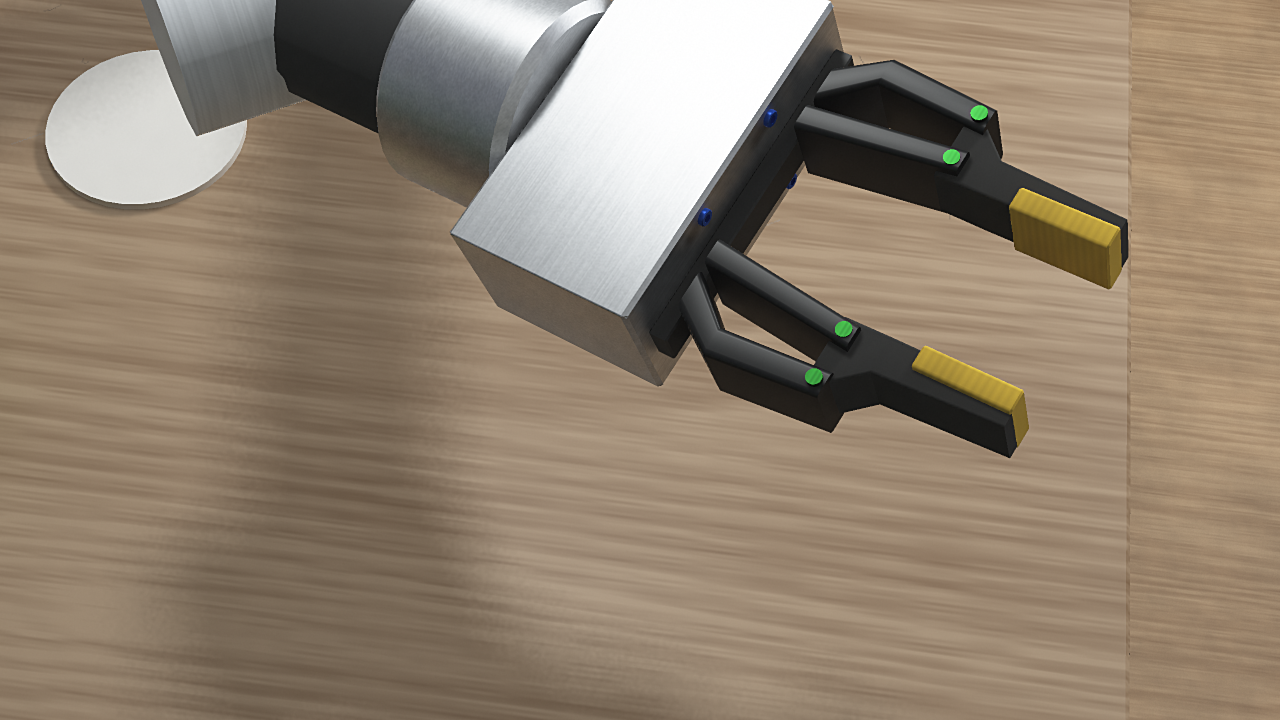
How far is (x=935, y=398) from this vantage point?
490 millimetres

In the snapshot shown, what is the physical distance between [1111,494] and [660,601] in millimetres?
191

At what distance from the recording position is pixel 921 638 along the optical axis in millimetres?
761

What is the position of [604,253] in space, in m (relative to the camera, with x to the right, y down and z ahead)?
(-0.009, -0.028, 0.517)

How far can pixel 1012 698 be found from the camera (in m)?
0.75

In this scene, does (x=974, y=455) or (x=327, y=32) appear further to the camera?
(x=974, y=455)

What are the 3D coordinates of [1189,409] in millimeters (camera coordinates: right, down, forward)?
(474, 43, 1686)

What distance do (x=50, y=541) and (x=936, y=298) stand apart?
15.10 inches

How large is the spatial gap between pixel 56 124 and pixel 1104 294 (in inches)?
18.74

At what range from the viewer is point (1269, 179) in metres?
1.82

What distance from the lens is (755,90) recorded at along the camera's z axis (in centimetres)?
52.8

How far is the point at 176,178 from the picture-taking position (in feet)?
2.87

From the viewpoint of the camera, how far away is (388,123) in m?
0.56

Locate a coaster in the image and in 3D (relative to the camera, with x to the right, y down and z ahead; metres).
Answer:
(134, 137), at (-0.229, -0.101, 0.886)

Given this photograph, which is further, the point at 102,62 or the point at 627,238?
the point at 102,62

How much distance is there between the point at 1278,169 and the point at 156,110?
4.082 ft

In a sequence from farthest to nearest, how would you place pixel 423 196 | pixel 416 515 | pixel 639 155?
pixel 423 196
pixel 416 515
pixel 639 155

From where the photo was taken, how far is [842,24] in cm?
93.3
